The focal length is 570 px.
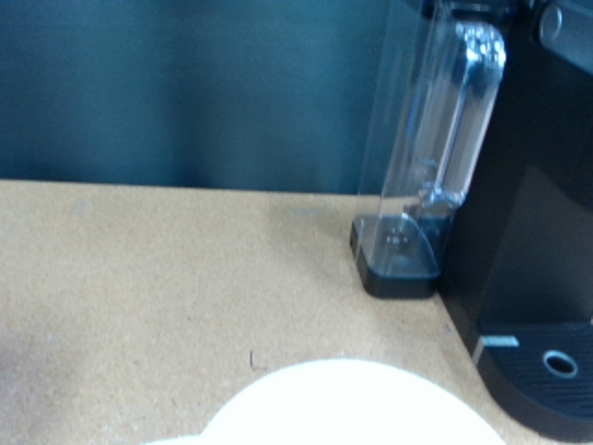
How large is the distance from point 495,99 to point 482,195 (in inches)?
3.87

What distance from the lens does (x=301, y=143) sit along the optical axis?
28.41 inches

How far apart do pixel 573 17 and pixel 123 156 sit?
0.536m

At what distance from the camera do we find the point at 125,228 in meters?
0.638

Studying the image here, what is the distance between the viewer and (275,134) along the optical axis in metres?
0.712

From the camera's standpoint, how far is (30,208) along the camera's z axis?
65.4 cm

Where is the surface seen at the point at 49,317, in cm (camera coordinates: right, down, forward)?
(-22.8, 8.5, 50.9)

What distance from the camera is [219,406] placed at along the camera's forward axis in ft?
1.466

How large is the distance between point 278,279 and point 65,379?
22.2 centimetres

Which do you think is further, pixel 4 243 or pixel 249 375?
pixel 4 243

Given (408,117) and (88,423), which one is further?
(408,117)

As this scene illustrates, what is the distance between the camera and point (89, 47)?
0.649 m

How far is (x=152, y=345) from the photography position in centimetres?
49.3

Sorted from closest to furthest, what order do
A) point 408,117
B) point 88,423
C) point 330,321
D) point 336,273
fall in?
point 88,423, point 408,117, point 330,321, point 336,273

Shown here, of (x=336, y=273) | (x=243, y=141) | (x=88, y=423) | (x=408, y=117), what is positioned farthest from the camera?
(x=243, y=141)

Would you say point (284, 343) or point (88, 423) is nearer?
point (88, 423)

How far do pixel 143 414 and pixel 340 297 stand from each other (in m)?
0.222

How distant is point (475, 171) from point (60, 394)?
39.1cm

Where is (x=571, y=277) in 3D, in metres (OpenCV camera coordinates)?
(0.232, 0.048, 0.499)

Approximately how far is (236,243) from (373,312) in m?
0.176

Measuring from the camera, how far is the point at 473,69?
41.6 centimetres

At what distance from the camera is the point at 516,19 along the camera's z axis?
43.8 cm

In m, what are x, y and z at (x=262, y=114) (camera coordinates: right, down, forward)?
(-0.053, -0.133, 0.697)
